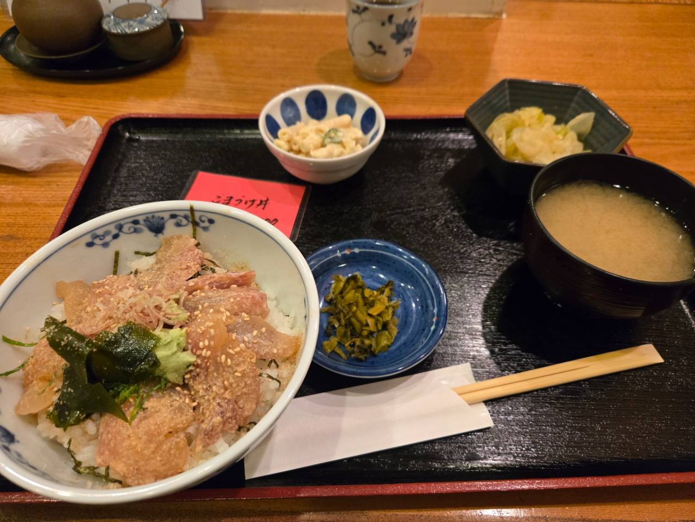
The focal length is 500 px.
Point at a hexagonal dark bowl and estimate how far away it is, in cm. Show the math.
Position in the image: (550, 104)
Edges: (473, 131), (617, 115)
Span in pixels = sqrt((617 - 473)**2 + (131 - 115)**2) = 145 px
Physical span ~ 11.2 cm
Distance from the camera = focal length * physical span / span in pixels = 500 * 11.2 / 145 = 38.6 cm
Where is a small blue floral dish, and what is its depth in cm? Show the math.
Position in the image: (406, 290)
Edges: (349, 241), (416, 363)
Span in pixels = sqrt((416 - 349)**2 + (363 - 241)**2) = 139 px
Physical span ~ 8.9 cm
Distance from the camera = focal length * physical span / span in pixels = 500 * 8.9 / 139 = 32.0 cm
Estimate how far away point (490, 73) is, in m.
0.51
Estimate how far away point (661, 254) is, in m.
0.29
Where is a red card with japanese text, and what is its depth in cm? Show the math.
Position in the image: (253, 198)
Edges: (189, 182), (303, 210)
Span in pixels = sqrt((303 - 189)**2 + (210 - 182)**2) = 117 px
Physical span ~ 9.0 cm
Distance from the camera = focal length * physical span / span in pixels = 500 * 9.0 / 117 = 38.5 cm
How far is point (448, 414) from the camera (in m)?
0.27
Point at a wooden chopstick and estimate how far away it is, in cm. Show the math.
Position in the image: (560, 374)
Edges: (460, 395), (658, 353)
Span in pixels = sqrt((658 - 460)**2 + (395 - 353)**2) = 202 px
Physical span ~ 11.7 cm
Distance from the camera = focal length * physical span / span in pixels = 500 * 11.7 / 202 = 29.0 cm
